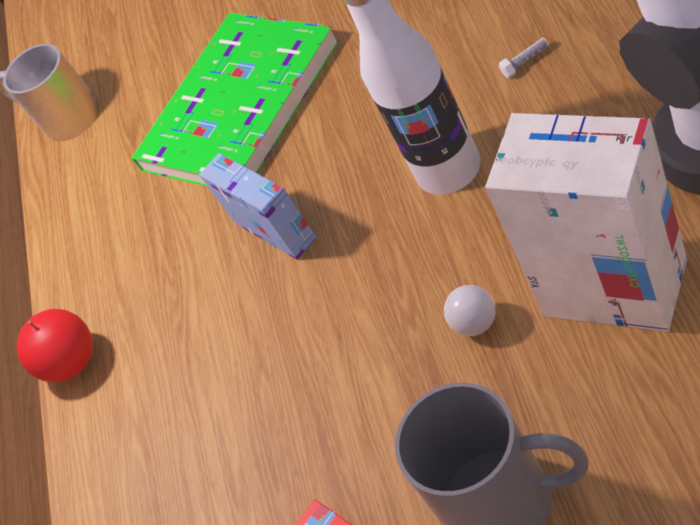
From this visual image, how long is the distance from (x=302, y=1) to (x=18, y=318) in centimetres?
129.0

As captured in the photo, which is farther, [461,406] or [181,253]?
[181,253]

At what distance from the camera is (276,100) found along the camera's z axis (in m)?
1.15

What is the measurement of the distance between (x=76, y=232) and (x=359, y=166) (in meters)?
0.30

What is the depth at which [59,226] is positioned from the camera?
3.909 ft

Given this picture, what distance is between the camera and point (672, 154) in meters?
0.92

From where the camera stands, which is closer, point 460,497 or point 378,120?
point 460,497

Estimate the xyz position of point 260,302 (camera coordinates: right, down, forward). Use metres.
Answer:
(-0.078, 0.035, 1.040)

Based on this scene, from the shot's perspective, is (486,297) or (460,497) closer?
(460,497)

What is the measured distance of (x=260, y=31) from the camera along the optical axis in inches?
47.75

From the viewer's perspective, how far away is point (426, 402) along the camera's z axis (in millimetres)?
804

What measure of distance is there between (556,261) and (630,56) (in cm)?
15.8

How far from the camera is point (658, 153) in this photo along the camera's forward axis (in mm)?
806

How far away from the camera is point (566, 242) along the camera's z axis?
32.38 inches

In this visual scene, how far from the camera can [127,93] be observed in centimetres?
127.0

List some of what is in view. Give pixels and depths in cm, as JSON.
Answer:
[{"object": "book", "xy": [236, 96], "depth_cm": 117.1}, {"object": "bolt", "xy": [521, 58], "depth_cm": 107.4}]

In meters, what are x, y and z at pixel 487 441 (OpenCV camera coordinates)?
(0.099, 0.129, 0.860)

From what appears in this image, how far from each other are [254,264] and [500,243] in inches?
8.94
